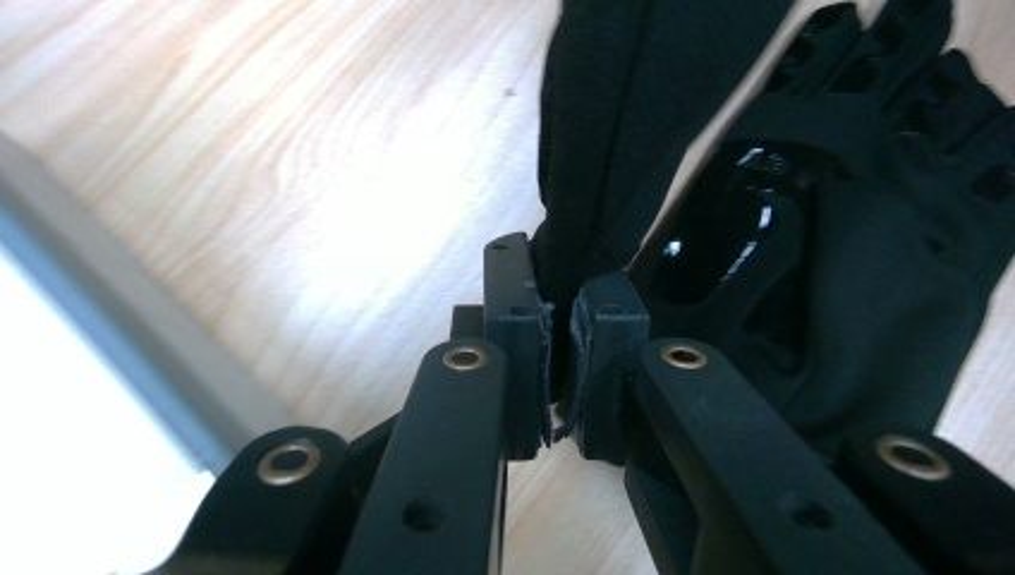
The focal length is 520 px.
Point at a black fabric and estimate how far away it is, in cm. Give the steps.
Location: (822, 262)
Edges: (738, 123), (988, 299)
Size in pixels = sqrt((988 - 738)^2 + (299 - 123)^2) = 306 px
Real size ≈ 9.2 cm
Distance from the camera = focal length * real size / size in pixels = 520 * 9.2 / 306 = 15.6 cm
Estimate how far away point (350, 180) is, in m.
0.19
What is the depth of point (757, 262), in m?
0.15
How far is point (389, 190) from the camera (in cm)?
18.7
